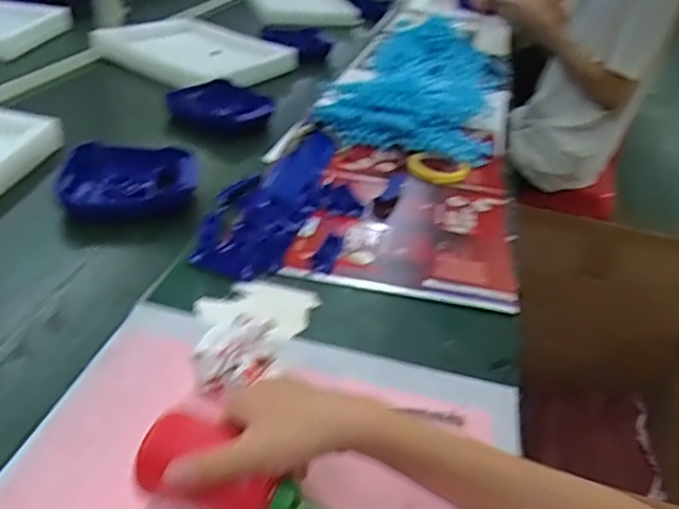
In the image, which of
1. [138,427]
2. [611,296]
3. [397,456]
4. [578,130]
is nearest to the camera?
[397,456]

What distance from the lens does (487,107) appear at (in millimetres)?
1119

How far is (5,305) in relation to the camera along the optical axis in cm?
63.5

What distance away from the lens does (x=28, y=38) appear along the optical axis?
1.408 m

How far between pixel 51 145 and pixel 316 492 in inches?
28.42

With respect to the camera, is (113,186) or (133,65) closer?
(113,186)

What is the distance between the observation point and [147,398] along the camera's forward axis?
1.605ft

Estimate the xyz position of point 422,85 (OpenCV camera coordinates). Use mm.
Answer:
(162, -328, 1102)

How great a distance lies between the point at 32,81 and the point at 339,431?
1.381 metres

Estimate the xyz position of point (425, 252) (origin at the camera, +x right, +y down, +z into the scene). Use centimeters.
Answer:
(11.3, -0.3, 74.7)

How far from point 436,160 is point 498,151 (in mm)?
161

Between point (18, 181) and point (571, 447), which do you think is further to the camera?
point (571, 447)

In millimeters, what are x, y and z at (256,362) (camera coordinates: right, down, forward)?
(-73, 96, 504)

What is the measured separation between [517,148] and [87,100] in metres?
1.039

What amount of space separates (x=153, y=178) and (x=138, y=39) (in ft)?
1.988

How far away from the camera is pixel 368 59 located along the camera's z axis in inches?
56.33

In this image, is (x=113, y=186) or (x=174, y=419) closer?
(x=174, y=419)

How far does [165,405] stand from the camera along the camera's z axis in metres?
0.490

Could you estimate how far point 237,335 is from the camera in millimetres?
504

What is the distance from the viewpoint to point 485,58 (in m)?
1.432

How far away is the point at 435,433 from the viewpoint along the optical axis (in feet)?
1.270

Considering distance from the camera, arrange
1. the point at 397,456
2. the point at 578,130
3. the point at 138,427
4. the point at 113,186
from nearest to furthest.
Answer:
the point at 397,456 → the point at 138,427 → the point at 113,186 → the point at 578,130

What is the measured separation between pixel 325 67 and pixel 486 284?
882 mm
